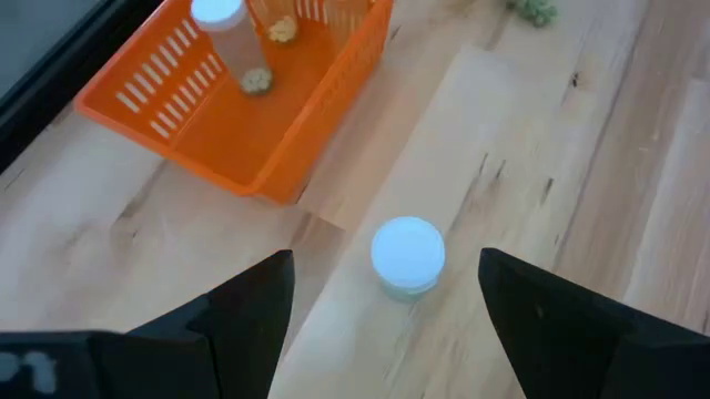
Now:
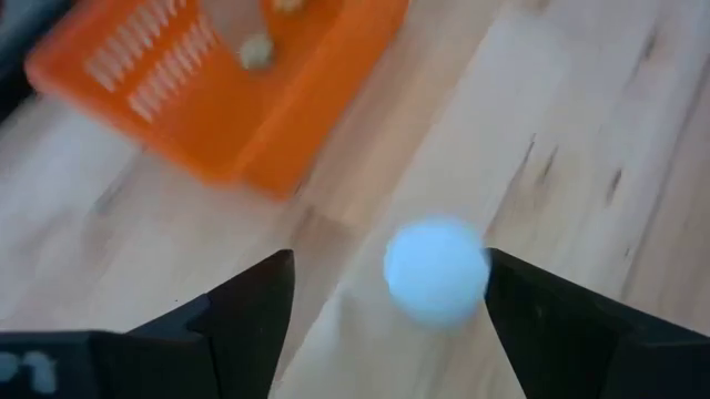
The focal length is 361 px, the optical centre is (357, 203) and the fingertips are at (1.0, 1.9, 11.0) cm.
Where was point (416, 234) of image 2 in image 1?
[394, 233]
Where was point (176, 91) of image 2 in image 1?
[189, 113]
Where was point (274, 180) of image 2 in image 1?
[281, 190]
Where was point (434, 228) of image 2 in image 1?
[408, 228]
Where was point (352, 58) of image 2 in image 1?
[341, 91]
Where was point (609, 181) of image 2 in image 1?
[543, 187]
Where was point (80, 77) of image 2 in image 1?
[112, 105]
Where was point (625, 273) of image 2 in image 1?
[554, 255]
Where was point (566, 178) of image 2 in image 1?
[510, 186]
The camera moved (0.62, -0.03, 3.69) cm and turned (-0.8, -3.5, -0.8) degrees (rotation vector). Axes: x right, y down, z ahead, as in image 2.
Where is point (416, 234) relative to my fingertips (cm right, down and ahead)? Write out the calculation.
In image 1: (394, 233)
Lens distortion: small
Without the rotation = (394, 233) rotated by (0.8, 3.5, 0.8) degrees = (416, 229)
Parallax in y = 229 - 234 = -5 px, too small to triangulate
Depth by eye ≈ 9.1 cm
Right of the camera = (x - centre x) · depth / focal length = (416 - 357) · 9.1 / 361 = 1.5 cm
Down from the camera = (y - centre y) · depth / focal length = (234 - 203) · 9.1 / 361 = 0.8 cm
Offset = (right, down, depth) - fingertips = (1.5, 0.8, 9.1) - (1.0, 1.9, 11.0) = (0.5, -1.1, -1.9) cm
Is that point where the fingertips would close? maybe
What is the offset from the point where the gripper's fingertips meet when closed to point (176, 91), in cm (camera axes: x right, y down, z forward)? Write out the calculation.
In image 1: (189, 113)
Lens distortion: small
Without the rotation = (189, 113) rotated by (0.8, 3.5, 0.8) degrees = (216, 108)
Parallax in x = 216 - 176 = 40 px
Pixels from centre = 216 - 357 = -141 px
Depth = (focal length · move right - pixels from centre · move ahead) / parallax = (361 · 0.62 - (-141) · 3.69) / 40 = (223.82 - (-520.29)) / 40 = 744.11 / 40 = 18.6 cm
Right of the camera = (x - centre x) · depth / focal length = (176 - 357) · 18.6 / 361 = -9.3 cm
Down from the camera = (y - centre y) · depth / focal length = (91 - 203) · 18.6 / 361 = -5.8 cm
Offset = (right, down, depth) - fingertips = (-9.3, -5.8, 18.6) - (1.0, 1.9, 11.0) = (-10.3, -7.7, 7.6) cm
Is that point where the fingertips would close? no
